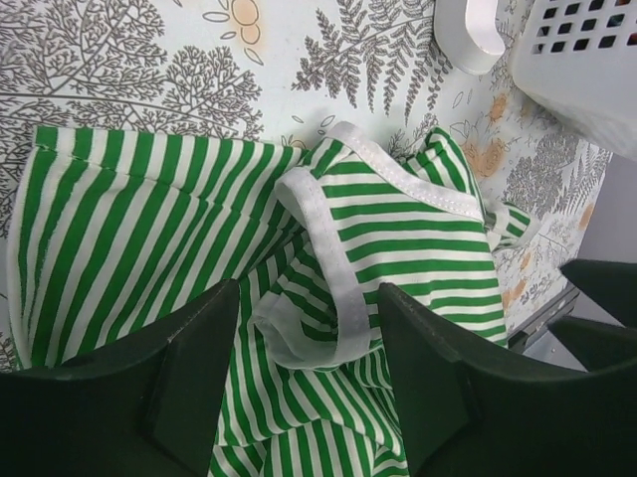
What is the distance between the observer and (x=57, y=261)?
0.130 metres

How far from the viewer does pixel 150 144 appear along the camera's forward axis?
134 millimetres

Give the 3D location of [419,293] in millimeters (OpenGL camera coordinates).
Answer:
(47, -22, -168)

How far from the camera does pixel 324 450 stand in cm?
19.1

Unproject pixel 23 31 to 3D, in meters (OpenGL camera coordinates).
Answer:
(-0.079, 0.058, -0.106)

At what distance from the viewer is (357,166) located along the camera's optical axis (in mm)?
165

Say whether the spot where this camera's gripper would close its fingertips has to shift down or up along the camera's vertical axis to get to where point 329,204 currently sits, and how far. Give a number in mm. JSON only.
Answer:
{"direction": "up", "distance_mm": 33}

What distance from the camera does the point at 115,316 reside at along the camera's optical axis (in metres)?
0.151

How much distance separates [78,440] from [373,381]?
0.496 ft

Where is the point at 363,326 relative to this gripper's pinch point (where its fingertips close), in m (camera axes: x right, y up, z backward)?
(0.022, -0.015, -0.002)

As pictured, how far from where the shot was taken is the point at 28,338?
129mm

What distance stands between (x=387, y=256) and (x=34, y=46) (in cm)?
13.6

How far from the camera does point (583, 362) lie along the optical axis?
0.221 metres

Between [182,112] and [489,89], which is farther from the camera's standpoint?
[489,89]

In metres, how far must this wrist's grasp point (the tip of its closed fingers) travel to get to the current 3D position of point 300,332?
0.035

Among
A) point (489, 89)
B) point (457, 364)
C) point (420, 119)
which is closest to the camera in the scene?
point (457, 364)

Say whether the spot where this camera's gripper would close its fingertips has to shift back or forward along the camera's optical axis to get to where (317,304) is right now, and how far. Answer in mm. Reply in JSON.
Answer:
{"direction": "forward", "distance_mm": 23}

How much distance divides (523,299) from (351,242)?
410mm

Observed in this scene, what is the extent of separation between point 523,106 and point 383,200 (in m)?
0.211

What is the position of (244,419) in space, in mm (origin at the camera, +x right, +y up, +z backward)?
(-32, -85, -186)

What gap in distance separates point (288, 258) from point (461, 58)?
13.8 centimetres

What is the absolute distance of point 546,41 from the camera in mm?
239

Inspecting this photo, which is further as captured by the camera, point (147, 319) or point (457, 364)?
point (147, 319)

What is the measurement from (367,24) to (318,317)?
0.448ft

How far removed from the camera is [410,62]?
20.7cm

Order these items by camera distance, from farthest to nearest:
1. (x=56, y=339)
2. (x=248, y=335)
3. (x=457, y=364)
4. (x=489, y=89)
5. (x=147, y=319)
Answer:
(x=489, y=89) > (x=248, y=335) > (x=147, y=319) > (x=56, y=339) > (x=457, y=364)

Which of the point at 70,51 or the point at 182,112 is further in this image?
the point at 182,112
